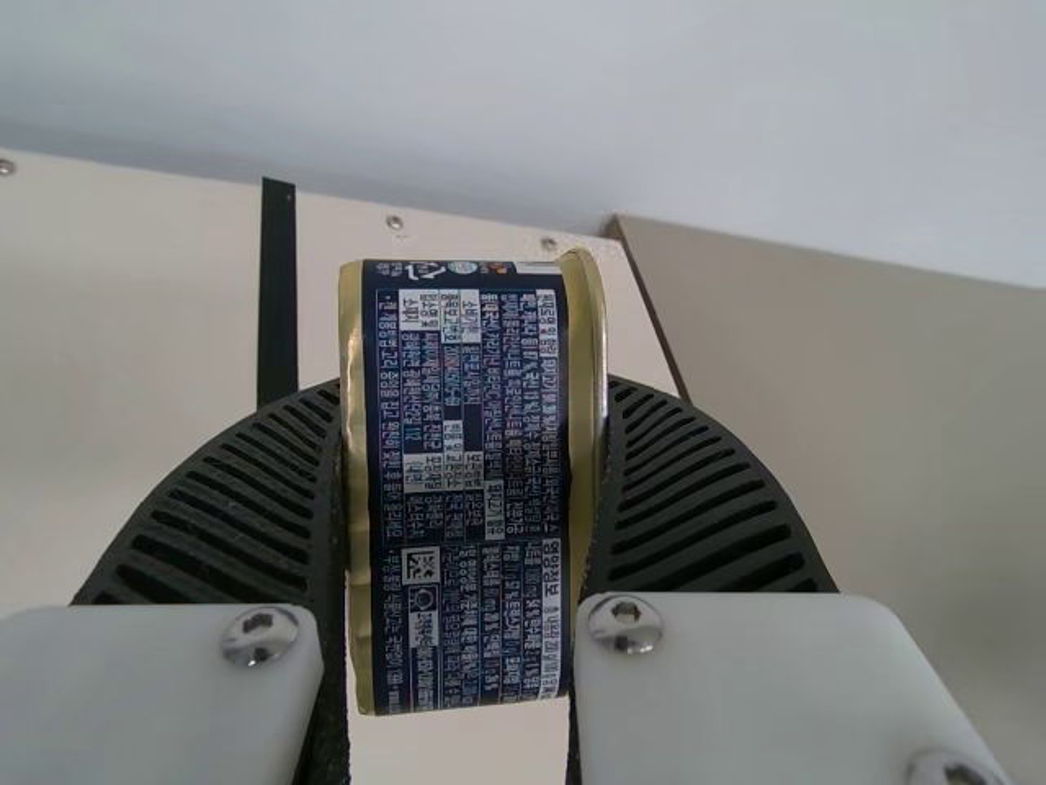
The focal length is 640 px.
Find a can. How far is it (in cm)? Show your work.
Location: (474, 360)
Opposite edges: (470, 262), (484, 703)
Apparent size = sqrt((484 - 470)^2 + (703 - 262)^2) = 441 px
Physical size: about 7.6 cm
Depth = focal length * physical size / apparent size = 640 * 7.6 / 441 = 11.0 cm
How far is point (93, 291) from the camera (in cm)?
38.4
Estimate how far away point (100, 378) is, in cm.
35.9
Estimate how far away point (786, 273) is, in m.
0.725
